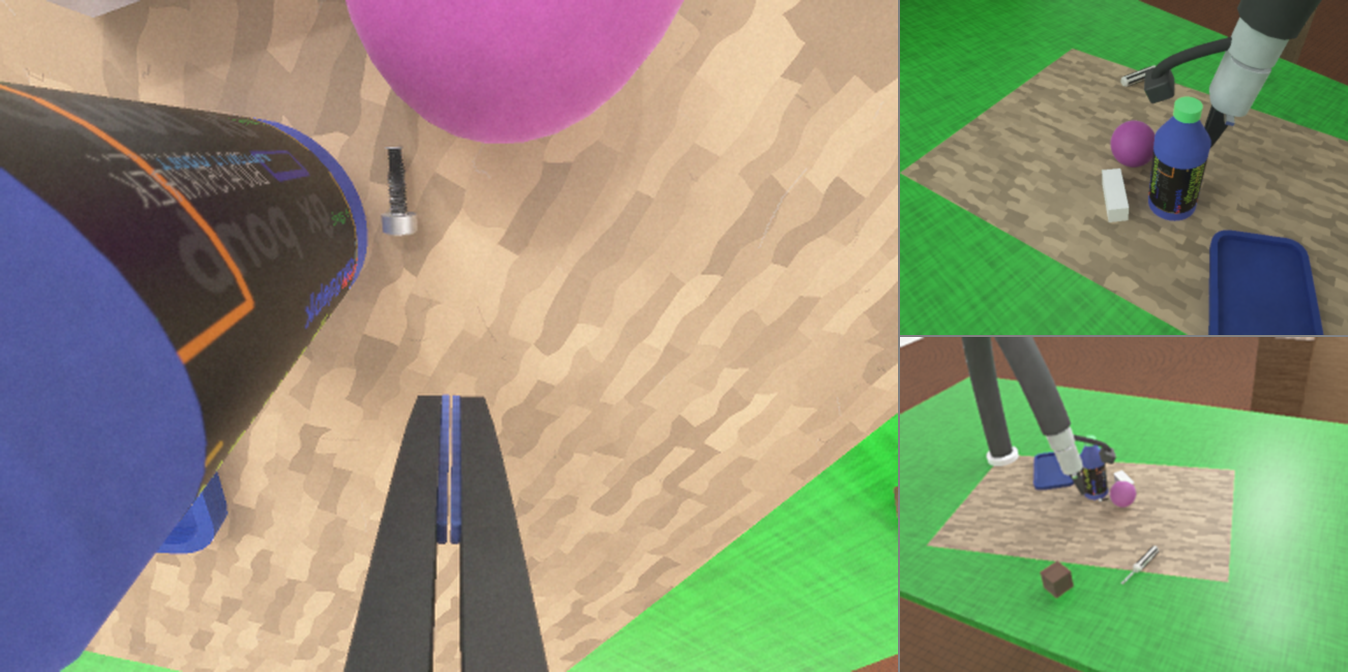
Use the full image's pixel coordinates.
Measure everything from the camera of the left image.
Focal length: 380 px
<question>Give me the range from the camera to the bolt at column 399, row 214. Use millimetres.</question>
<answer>118 mm</answer>
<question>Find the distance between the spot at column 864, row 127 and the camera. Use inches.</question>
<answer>4.5 in</answer>
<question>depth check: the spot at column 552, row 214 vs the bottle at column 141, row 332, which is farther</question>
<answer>The spot at column 552, row 214</answer>
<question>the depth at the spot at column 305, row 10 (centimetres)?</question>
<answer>10.3 cm</answer>
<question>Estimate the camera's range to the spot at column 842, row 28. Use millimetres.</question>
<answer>103 mm</answer>
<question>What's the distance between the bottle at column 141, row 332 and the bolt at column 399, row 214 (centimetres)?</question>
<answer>9.1 cm</answer>
